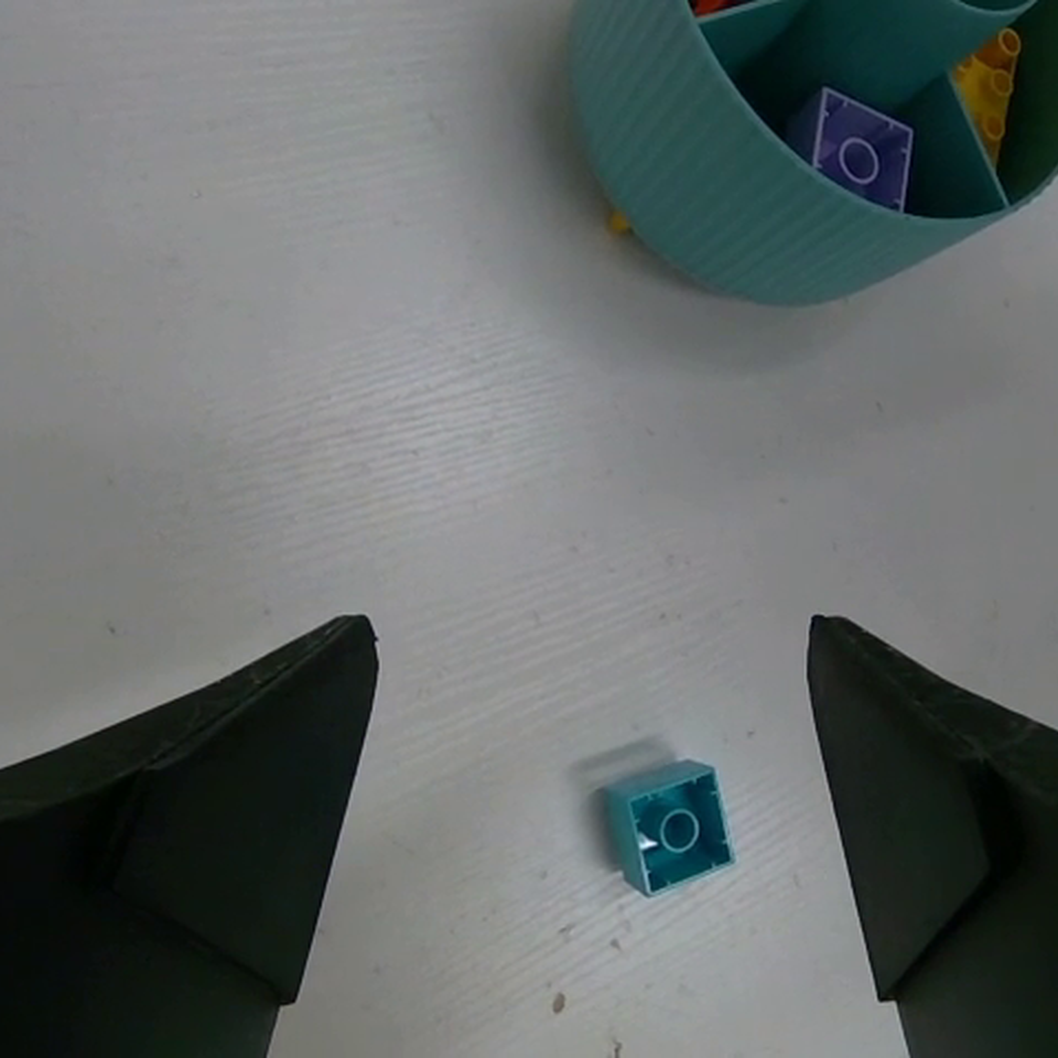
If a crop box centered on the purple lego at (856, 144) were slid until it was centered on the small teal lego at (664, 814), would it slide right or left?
Left.

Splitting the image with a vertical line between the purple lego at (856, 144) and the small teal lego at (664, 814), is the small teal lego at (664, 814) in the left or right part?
Left.

